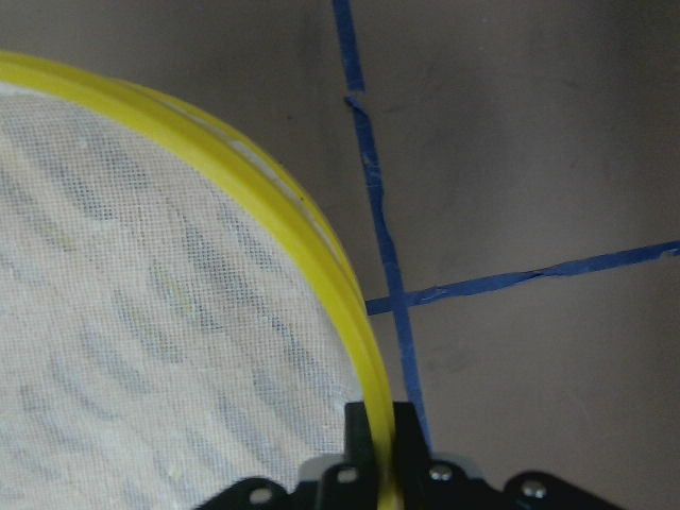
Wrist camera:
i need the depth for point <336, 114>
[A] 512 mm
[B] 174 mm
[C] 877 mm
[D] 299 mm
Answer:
D
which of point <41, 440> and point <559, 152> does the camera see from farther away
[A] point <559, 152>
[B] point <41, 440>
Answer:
A
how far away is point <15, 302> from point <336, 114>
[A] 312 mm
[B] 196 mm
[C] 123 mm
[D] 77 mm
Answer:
B
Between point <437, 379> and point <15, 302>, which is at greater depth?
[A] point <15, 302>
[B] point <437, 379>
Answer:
B
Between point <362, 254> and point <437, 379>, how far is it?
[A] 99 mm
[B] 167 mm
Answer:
A
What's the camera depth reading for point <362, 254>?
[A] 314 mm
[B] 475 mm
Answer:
A
